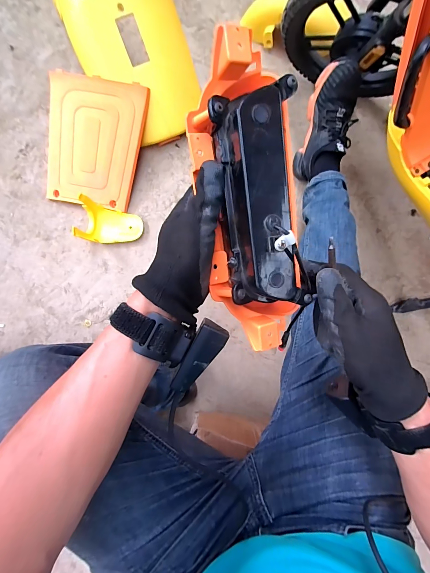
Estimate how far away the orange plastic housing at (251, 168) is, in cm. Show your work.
Edges: (247, 27), (253, 350)
Actual size ≈ 30.2 cm
Size in the image = √((253 - 247)² + (350 - 27)²) = 323 px
Focal length ≈ 270 px
Depth = focal length · actual size / size in the image = 270 · 30.2 / 323 = 25.2 cm
